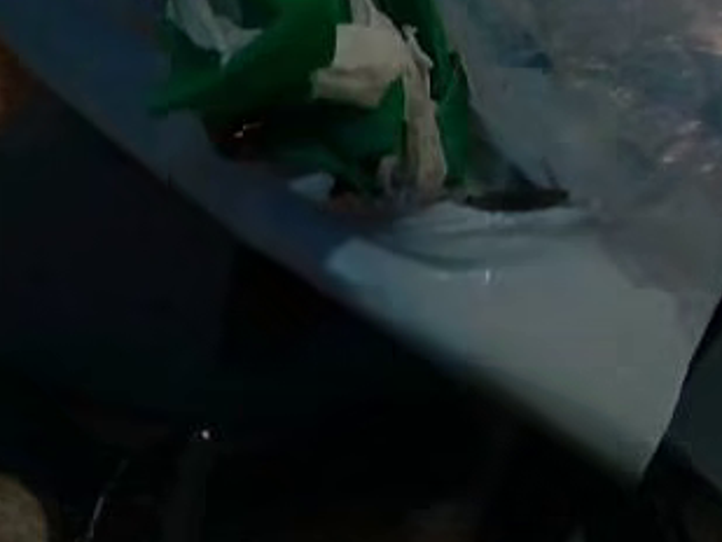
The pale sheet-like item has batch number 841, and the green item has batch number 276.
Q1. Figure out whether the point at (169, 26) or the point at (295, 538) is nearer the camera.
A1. The point at (169, 26) sits closer.

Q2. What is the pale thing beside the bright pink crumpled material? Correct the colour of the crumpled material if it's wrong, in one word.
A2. Green

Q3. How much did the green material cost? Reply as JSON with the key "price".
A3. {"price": "can't tell from the photo"}

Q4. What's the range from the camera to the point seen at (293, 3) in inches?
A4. 2.9 in from the camera.

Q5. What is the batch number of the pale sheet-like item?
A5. Its batch number is 841.

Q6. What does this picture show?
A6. It's a dim, blurry close-up of crumpled green and off-white material by a pale sheet-like surface, with a very dark area below.

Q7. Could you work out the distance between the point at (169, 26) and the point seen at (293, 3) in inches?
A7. approx 0.4 in

